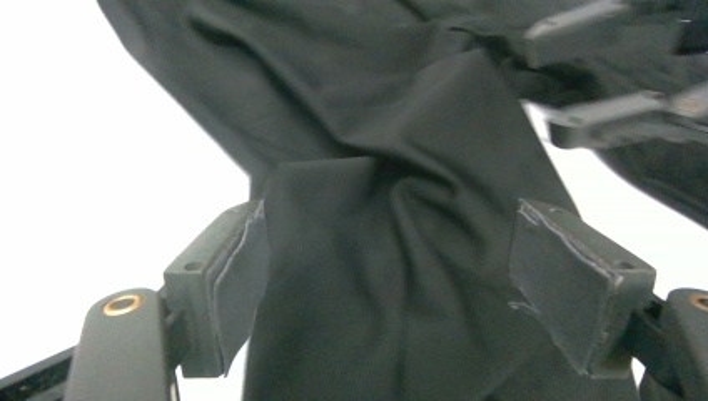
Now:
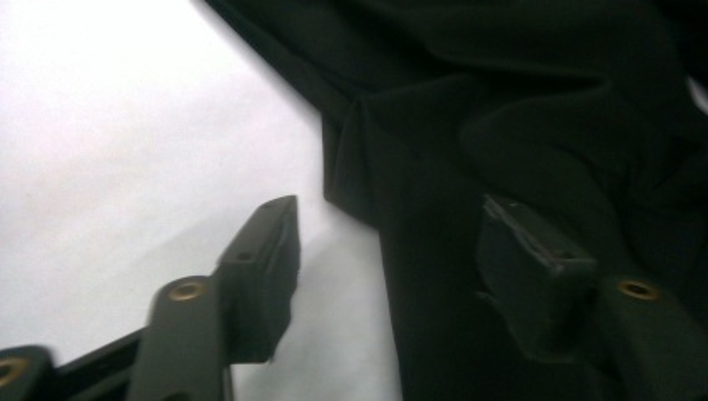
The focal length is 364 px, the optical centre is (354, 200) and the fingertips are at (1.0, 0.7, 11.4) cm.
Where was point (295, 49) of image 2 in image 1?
[224, 117]
